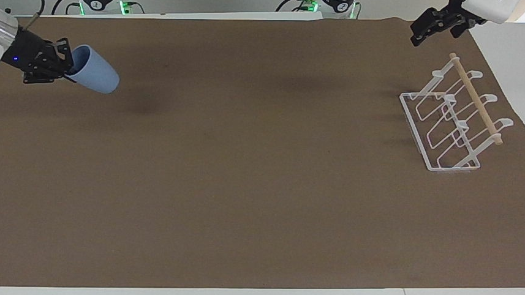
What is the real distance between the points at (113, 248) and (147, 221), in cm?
9.0
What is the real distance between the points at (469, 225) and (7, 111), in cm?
118.0
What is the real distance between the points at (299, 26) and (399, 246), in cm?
69.4
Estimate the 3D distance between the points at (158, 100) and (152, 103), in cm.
2.0
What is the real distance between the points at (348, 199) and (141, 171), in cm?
50.2
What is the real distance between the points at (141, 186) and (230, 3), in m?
1.341
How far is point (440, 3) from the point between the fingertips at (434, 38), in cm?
12.4
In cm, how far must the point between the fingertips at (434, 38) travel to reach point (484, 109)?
22.8
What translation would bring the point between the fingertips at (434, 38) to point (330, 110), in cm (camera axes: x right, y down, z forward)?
-12.7, 16.1, 27.5
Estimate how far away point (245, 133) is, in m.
0.997
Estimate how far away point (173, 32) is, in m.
1.206
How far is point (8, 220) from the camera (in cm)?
85.5
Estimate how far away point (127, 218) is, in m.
0.861
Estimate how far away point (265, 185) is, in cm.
91.4
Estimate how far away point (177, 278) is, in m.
0.788
